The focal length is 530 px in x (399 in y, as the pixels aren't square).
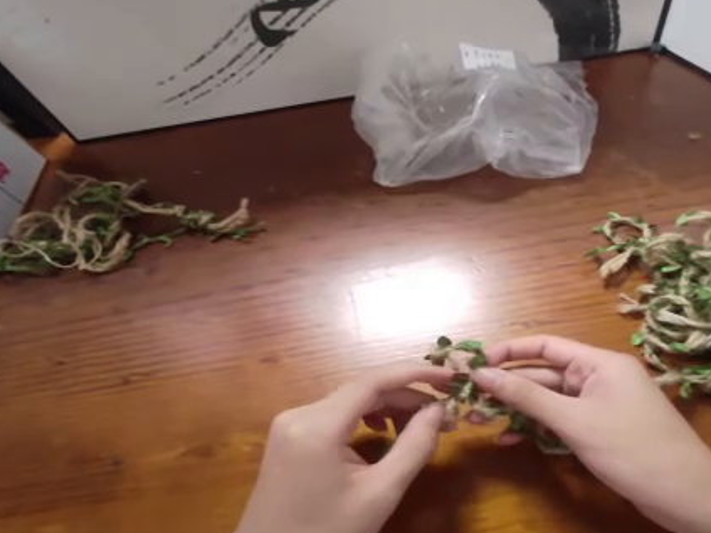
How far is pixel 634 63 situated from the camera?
0.558 meters

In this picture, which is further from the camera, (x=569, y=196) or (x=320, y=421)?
(x=569, y=196)

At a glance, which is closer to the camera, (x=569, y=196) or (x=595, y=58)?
(x=569, y=196)

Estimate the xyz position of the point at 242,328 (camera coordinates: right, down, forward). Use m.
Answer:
(-0.079, 0.058, 0.400)

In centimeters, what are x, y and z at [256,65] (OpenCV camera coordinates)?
(-10.2, -28.7, 56.7)

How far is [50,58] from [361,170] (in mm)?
347

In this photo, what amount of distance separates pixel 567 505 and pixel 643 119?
1.470ft

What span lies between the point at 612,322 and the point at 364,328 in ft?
0.552

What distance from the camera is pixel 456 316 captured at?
36.6 centimetres

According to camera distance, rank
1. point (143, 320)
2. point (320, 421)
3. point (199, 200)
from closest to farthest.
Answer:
point (320, 421) < point (143, 320) < point (199, 200)

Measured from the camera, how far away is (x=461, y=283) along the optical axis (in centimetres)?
38.2

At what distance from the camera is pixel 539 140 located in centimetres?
42.8

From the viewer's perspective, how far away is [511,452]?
0.298 metres

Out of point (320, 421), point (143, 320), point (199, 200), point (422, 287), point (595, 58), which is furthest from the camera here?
point (595, 58)

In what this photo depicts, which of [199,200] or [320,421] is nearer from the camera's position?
[320,421]

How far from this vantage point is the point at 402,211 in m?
0.450

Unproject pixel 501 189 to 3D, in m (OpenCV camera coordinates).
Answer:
(0.129, -0.091, 0.445)

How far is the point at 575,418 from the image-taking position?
0.227m

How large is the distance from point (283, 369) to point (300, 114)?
392mm

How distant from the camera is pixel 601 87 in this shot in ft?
1.781

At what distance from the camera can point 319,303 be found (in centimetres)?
39.9

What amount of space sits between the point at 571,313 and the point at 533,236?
9.0 cm

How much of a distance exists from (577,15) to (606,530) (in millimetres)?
614
